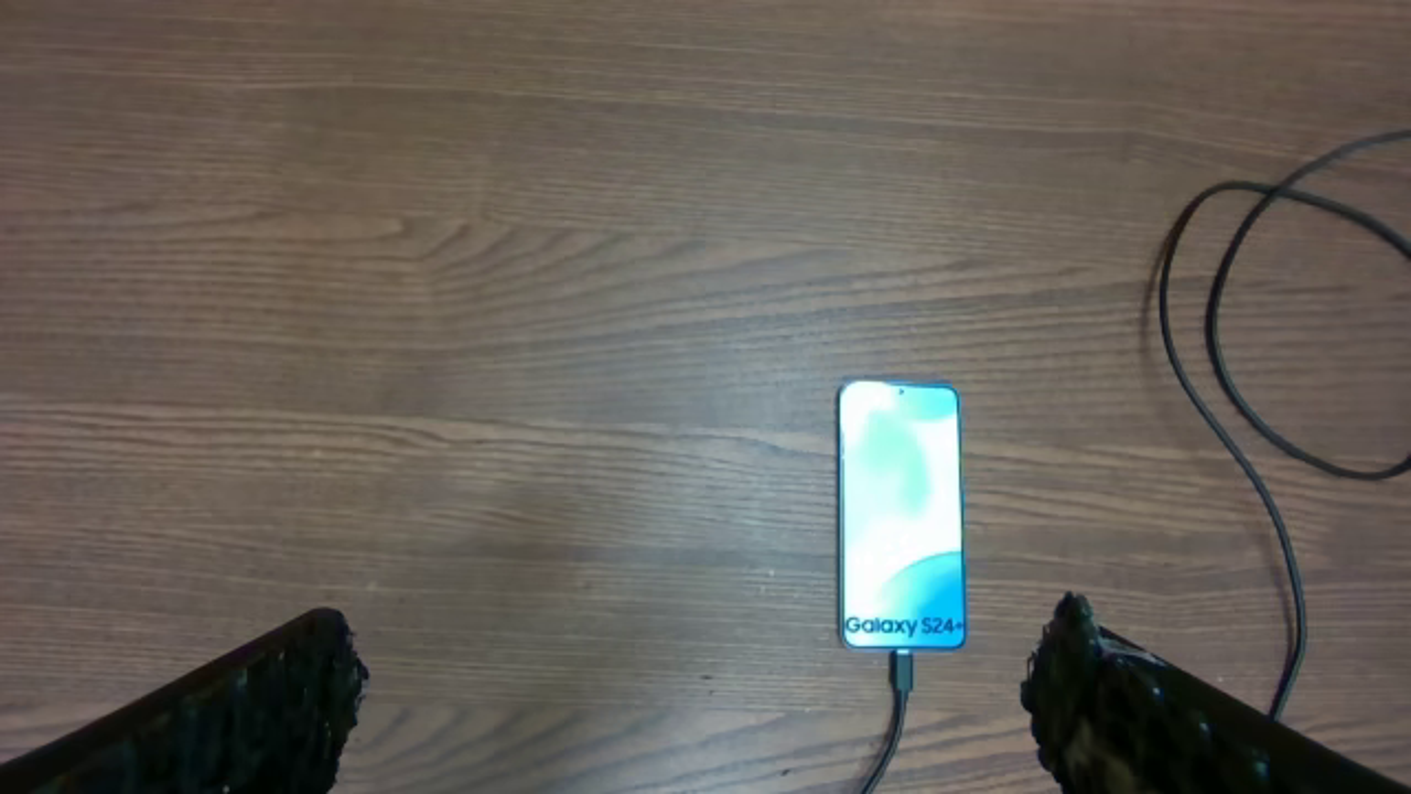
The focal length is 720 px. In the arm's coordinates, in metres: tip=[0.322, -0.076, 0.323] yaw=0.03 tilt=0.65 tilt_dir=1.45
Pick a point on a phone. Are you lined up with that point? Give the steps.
Phone: at (898, 417)
Where the gripper would land, going straight down: (640, 558)
Offset right in the image ≈ 0.156 m
Offset up in the image ≈ 0.086 m
Image right, in the arm's axes = (cos(yaw), sin(yaw)) = (cos(0.03), sin(0.03)) = (1.000, 0.030)
Image up, in the arm's axes = (-sin(yaw), cos(yaw)) = (-0.030, 1.000)
Move = offset right * image right + offset up * image up = 0.156 * (1.000, 0.030) + 0.086 * (-0.030, 1.000) = (0.153, 0.091) m
Goal = tip + move = (0.322, -0.076) + (0.153, 0.091) = (0.475, 0.015) m
Length of the move = sqrt(0.153^2 + 0.091^2) = 0.178 m
Lined up (within 0.02 m)? 0.178 >= 0.02, so no
